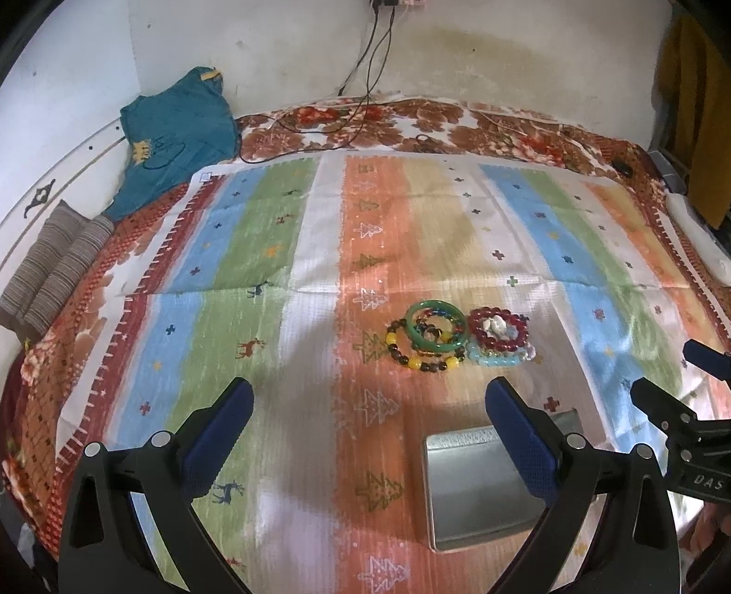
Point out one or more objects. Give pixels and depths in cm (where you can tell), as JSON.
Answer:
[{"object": "floral blanket", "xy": [411, 129], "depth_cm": 69.5}, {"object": "stained plaster wall", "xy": [504, 54]}, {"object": "teal shirt", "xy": [174, 138], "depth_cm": 59.8}, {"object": "mustard garment", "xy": [694, 115]}, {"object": "striped cloth", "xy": [281, 254], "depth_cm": 39.8}]

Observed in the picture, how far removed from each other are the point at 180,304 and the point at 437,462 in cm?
37.6

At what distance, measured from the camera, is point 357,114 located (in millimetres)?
754

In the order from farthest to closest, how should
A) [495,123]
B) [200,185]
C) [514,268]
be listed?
[495,123] → [200,185] → [514,268]

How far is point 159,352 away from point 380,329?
0.944 ft

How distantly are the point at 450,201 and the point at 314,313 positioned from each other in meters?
0.322

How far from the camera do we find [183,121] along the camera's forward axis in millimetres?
631

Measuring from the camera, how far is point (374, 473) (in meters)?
0.216

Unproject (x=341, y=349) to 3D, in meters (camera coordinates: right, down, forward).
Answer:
(-0.025, 0.056, 0.302)

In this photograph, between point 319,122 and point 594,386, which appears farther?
point 319,122

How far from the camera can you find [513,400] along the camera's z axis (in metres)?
0.088

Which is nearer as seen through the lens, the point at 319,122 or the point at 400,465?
the point at 400,465

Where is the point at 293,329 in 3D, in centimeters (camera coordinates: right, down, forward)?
(-8.2, 3.7, 31.8)

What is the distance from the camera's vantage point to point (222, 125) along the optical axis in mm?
669

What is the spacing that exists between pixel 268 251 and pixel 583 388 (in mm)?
458

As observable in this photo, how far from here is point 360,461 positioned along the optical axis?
223 mm

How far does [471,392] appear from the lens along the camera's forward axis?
0.269m

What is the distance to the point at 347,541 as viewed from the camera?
17.3 cm
